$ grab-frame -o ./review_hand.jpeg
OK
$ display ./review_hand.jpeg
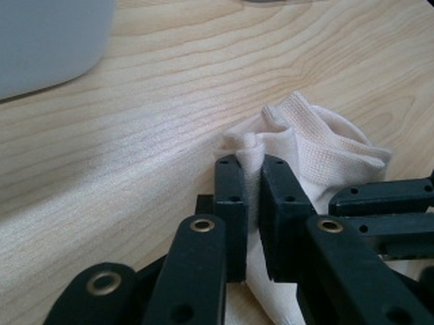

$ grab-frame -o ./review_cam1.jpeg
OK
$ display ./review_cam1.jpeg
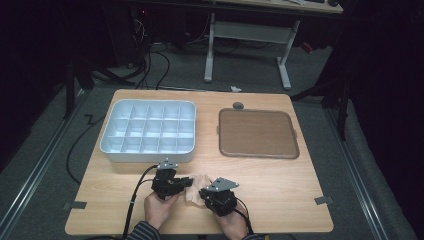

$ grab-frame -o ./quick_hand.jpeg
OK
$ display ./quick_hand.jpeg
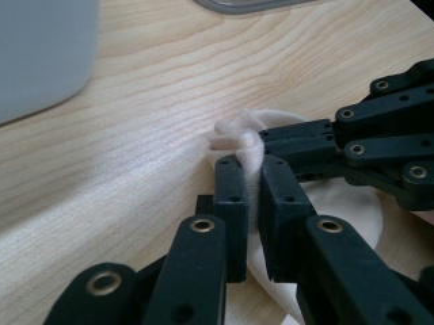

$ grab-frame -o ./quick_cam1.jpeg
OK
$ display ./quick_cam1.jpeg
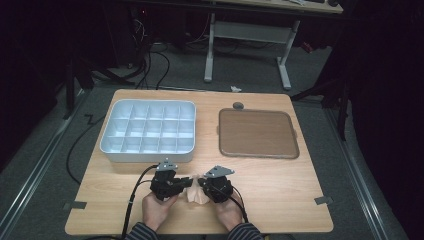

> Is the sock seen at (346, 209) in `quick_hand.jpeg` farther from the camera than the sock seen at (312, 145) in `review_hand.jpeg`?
yes
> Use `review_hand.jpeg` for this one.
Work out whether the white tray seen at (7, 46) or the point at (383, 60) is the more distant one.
the point at (383, 60)
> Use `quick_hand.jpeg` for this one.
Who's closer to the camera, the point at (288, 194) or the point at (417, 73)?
the point at (288, 194)
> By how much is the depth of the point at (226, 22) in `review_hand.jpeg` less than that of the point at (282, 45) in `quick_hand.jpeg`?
4.3 cm
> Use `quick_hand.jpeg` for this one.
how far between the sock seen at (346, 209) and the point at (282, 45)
14.1 cm
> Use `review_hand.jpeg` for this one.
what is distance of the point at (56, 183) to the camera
10.6 cm
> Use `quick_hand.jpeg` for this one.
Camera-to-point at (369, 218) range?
16.1 cm
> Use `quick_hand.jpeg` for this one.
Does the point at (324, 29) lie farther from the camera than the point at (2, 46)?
yes
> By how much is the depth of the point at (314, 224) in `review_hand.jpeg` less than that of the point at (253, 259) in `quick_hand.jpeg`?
3.2 cm
